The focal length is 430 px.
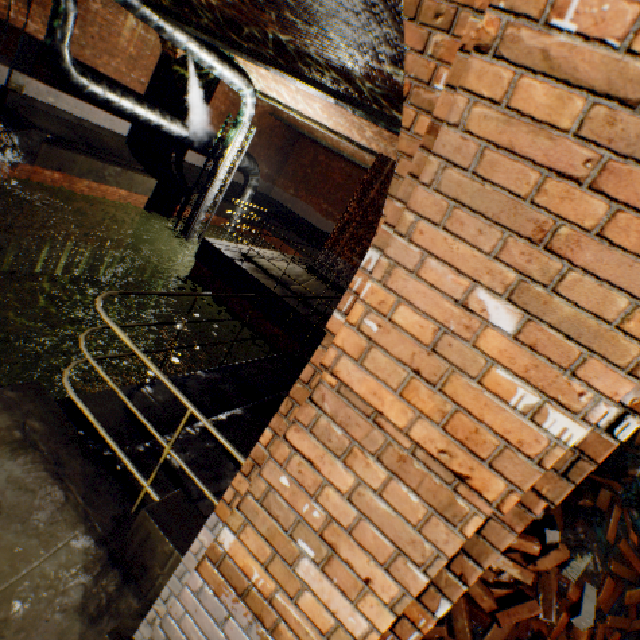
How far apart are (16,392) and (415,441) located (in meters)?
3.52

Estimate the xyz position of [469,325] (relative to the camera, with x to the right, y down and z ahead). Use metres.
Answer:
(0.41, 0.01, 1.25)

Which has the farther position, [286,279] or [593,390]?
[286,279]

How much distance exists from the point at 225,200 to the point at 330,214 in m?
6.34

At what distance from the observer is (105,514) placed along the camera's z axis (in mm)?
3030

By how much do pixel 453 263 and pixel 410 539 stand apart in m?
0.89

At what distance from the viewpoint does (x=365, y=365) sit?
56.4 inches

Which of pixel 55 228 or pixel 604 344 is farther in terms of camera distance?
pixel 55 228

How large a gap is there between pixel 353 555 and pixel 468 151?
1.32 m

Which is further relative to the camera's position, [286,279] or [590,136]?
[286,279]

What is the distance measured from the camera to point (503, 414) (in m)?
1.25

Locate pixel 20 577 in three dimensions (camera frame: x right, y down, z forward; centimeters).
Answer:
(-185, 158, 259)

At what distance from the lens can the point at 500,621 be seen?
10.7ft

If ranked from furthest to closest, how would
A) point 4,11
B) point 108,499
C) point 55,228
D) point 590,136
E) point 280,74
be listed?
1. point 55,228
2. point 4,11
3. point 280,74
4. point 108,499
5. point 590,136

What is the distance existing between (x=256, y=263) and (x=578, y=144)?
1170 cm

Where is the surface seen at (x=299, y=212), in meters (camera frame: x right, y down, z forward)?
(-1.23, -6.23, 24.44)

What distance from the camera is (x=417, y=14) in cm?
166

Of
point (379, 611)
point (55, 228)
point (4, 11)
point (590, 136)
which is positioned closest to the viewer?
point (590, 136)

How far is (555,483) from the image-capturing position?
148 centimetres

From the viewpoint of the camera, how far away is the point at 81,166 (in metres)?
12.7

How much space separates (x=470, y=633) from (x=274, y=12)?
25.3 feet

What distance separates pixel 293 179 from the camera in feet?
80.5

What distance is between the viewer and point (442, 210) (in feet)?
3.89
